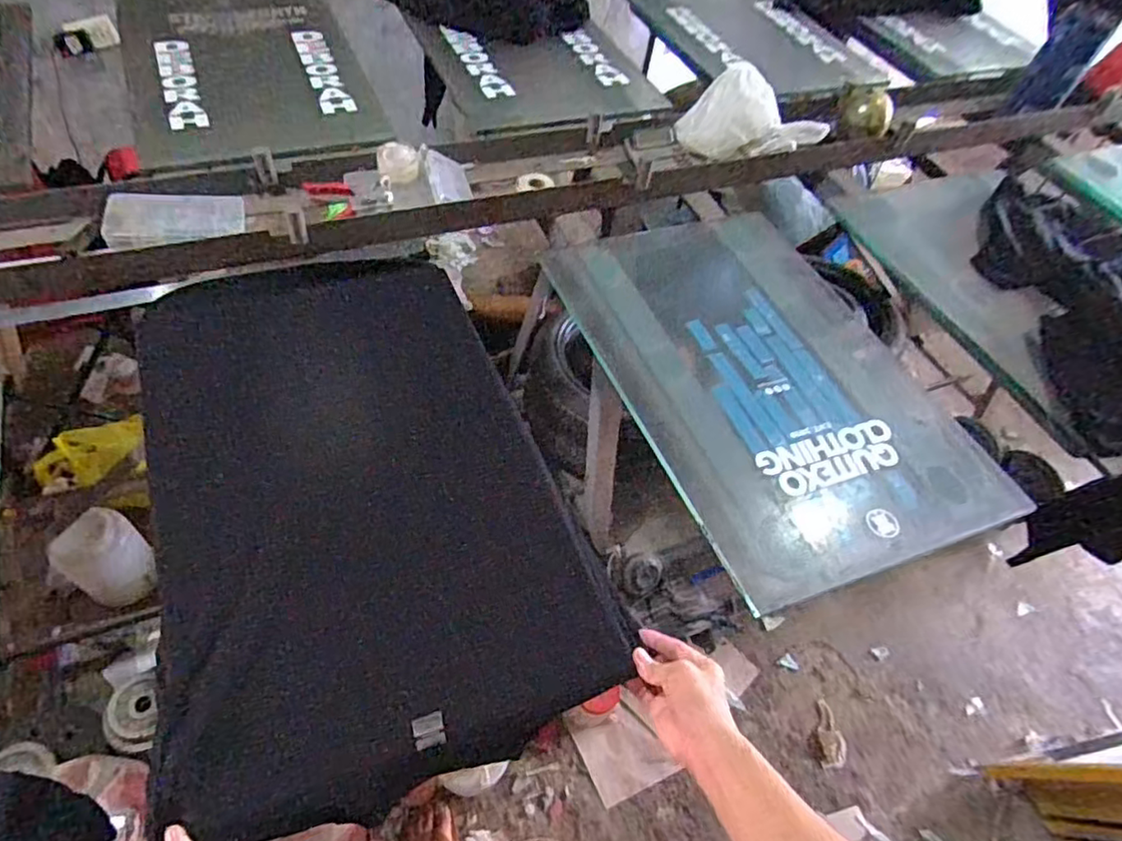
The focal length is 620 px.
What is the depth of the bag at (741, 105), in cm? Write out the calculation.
Edges: (725, 68), (819, 142)
Real span ≈ 20.8 cm
Span in the image = sqrt((819 - 725)^2 + (142 - 68)^2) = 120 px
Depth = focal length * real span / span in the image = 620 * 20.8 / 120 = 107.5 cm
